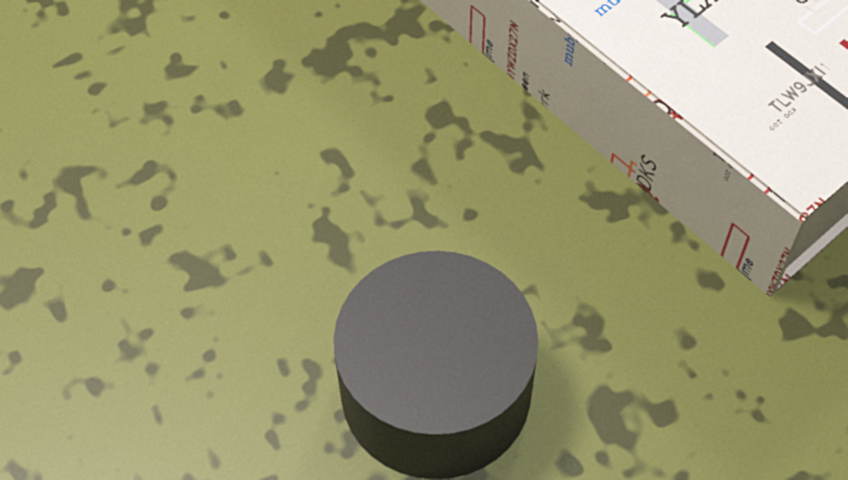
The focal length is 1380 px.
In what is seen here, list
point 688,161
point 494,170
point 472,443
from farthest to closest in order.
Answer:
point 494,170, point 688,161, point 472,443

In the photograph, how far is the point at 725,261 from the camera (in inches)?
11.55

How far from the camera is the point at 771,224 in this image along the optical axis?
0.27m

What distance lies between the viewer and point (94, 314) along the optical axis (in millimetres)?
288

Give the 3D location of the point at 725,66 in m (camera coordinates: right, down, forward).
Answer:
(0.061, -0.035, 0.281)

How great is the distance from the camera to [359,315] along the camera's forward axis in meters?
0.26

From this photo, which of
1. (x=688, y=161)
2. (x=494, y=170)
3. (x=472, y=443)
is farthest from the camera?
(x=494, y=170)

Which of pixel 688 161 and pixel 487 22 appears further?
pixel 487 22

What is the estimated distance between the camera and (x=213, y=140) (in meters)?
0.31

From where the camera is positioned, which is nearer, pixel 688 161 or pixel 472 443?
pixel 472 443

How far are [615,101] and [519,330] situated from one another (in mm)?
59

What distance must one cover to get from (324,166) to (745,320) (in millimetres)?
97

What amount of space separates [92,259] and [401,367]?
80mm

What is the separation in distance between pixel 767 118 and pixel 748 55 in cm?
1.6

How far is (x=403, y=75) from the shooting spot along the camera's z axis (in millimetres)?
320

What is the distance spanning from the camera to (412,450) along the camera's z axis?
257mm

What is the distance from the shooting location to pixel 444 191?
303 mm

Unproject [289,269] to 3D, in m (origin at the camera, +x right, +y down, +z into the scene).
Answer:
(-0.029, 0.006, 0.293)

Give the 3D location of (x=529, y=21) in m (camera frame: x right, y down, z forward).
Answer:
(0.023, -0.047, 0.297)

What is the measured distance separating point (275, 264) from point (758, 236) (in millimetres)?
101

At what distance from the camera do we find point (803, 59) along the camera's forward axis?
0.28 metres

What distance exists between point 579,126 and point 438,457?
8.8 cm
